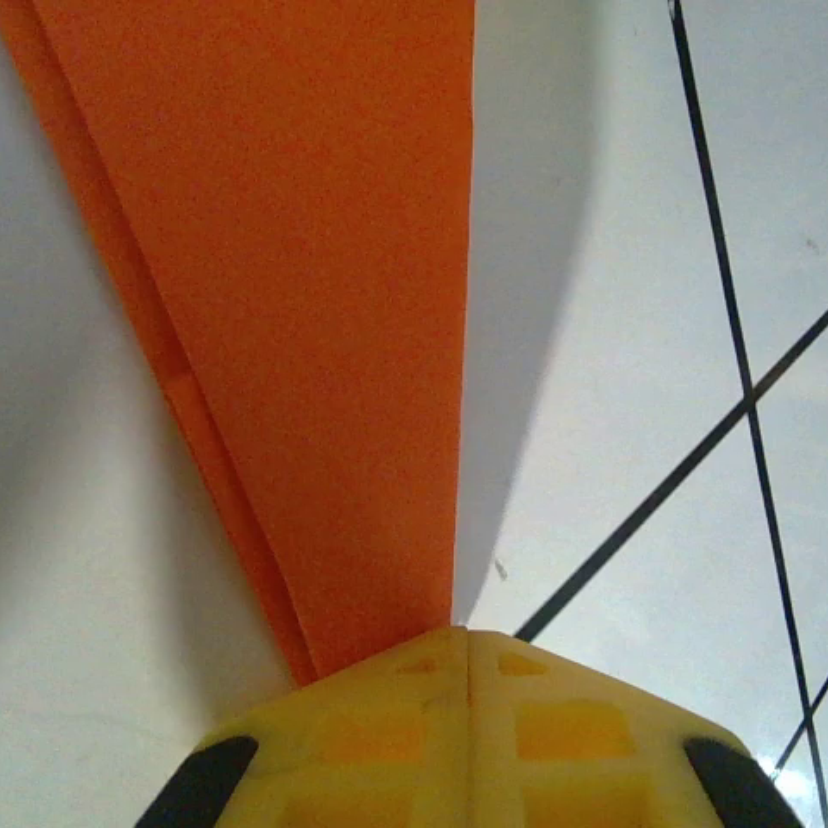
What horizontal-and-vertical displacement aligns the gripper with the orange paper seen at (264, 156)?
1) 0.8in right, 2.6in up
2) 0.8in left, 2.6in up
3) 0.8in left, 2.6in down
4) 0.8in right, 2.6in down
2)
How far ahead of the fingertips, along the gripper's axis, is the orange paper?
0.2in
